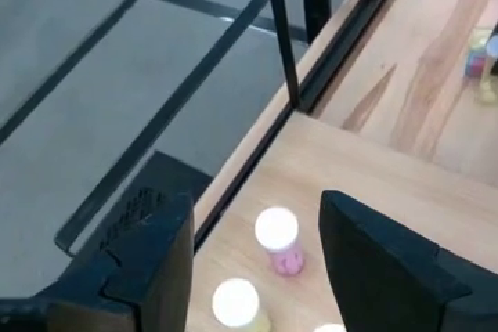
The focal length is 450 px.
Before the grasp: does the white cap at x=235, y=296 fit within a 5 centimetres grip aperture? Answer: Yes.
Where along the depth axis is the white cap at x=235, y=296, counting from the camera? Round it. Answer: 10 inches.
